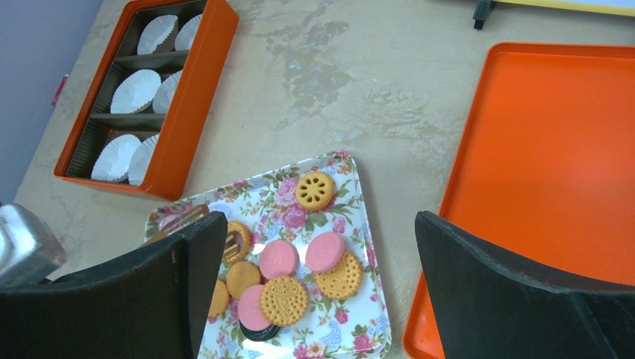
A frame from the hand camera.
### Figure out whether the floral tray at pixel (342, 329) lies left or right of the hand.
Right.

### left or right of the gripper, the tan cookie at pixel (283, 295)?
Left.

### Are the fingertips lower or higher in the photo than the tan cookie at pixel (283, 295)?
Higher.

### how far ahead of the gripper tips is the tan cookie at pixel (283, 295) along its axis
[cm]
3.2 centimetres.

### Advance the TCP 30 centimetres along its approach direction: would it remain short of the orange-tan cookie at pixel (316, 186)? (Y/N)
N.

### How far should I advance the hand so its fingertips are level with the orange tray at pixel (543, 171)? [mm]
110 millimetres.

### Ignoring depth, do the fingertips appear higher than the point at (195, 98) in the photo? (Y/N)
N.

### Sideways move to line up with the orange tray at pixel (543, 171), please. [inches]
7.9 inches right.

